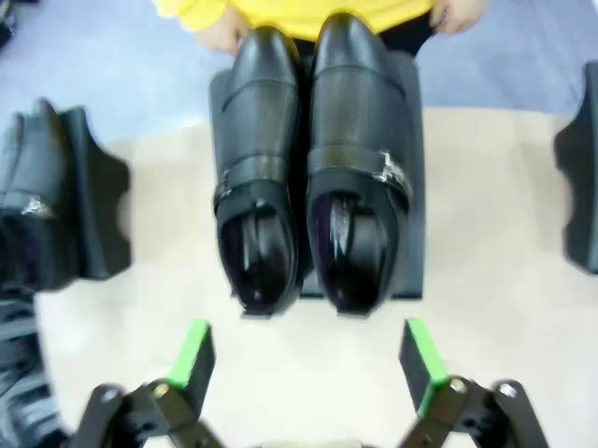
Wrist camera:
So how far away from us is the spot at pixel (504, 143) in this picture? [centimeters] 35.4 cm
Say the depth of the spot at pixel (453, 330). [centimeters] 36.9 cm
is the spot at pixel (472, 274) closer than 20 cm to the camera no
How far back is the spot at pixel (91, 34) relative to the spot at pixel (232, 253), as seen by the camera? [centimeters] 136.3 cm
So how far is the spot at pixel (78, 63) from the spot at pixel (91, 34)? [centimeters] 21.7 cm
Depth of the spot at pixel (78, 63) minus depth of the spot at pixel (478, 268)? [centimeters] 127.3 cm
